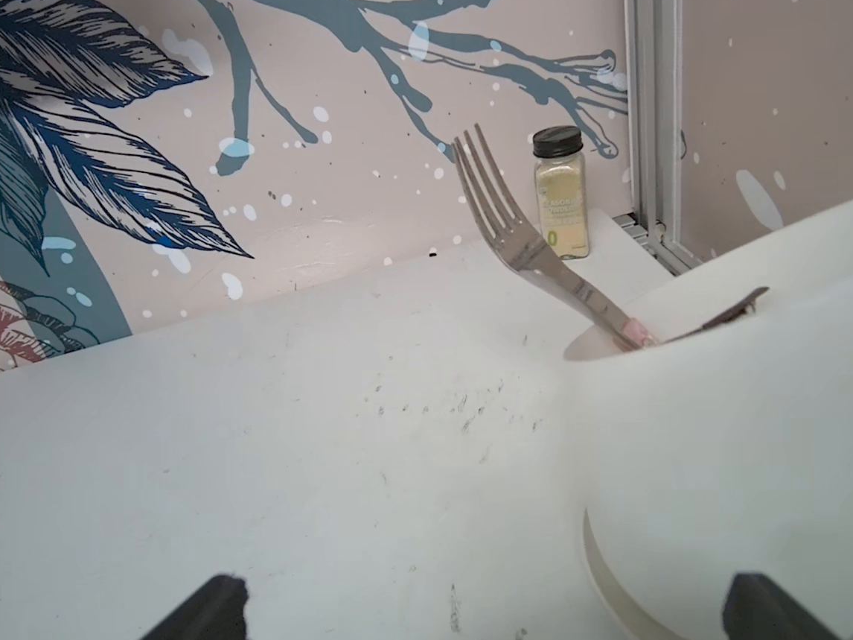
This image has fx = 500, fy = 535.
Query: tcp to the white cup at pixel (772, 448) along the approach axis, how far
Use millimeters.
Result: 36 millimeters
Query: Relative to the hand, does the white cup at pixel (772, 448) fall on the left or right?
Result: right
